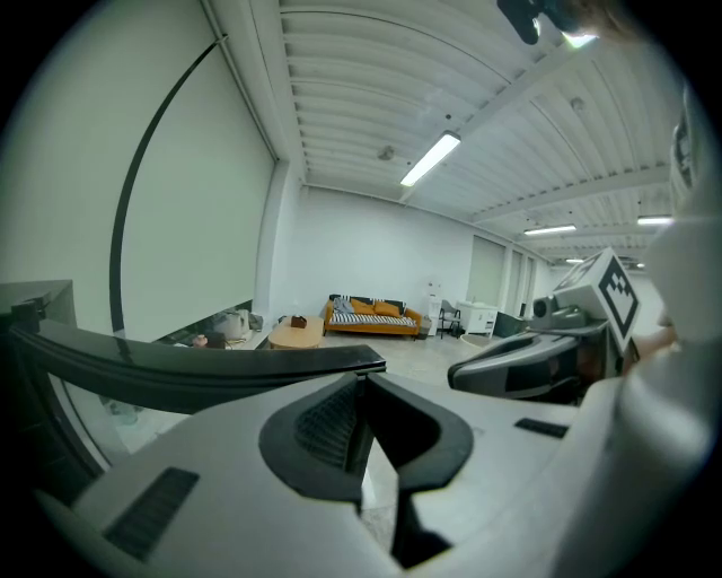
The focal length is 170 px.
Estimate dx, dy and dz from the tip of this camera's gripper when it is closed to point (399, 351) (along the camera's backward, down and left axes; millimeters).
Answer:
(-2574, 997, -656)

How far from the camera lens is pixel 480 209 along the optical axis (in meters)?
3.240

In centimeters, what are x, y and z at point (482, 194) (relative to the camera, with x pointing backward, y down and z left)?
(-262.3, -180.9, -236.1)

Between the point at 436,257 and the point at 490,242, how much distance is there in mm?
2011

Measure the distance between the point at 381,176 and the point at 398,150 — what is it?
32.41 inches

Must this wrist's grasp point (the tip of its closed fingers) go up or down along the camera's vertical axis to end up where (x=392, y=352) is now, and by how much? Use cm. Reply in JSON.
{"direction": "down", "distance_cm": 97.8}

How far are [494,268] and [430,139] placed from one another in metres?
4.128

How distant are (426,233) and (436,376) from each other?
3010 mm

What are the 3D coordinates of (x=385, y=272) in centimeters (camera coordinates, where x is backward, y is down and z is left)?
(-358.4, -33.6, -54.1)

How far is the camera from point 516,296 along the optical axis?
430.6cm

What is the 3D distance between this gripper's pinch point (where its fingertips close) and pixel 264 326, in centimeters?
239.3

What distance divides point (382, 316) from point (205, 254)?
2811 millimetres

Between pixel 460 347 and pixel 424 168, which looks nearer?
pixel 424 168

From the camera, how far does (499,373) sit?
0.302 ft

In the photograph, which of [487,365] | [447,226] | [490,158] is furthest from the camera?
[447,226]

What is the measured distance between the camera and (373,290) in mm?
3582

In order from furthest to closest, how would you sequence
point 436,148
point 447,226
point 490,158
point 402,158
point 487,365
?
point 447,226 > point 402,158 > point 490,158 > point 436,148 > point 487,365

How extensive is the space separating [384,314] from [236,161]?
314.7 cm

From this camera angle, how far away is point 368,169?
8.715 ft

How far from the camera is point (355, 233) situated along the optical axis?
3.380 metres

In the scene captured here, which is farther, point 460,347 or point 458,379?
point 460,347

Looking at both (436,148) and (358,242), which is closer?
(436,148)

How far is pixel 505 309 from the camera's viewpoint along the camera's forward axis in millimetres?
4265

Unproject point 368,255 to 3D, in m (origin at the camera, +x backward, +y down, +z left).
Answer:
(-3.476, -0.678, -0.176)

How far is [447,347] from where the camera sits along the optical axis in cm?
303.3

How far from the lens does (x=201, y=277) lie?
105.2cm

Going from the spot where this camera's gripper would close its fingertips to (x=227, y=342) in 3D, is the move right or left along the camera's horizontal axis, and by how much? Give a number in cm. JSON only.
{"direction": "left", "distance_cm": 118.5}
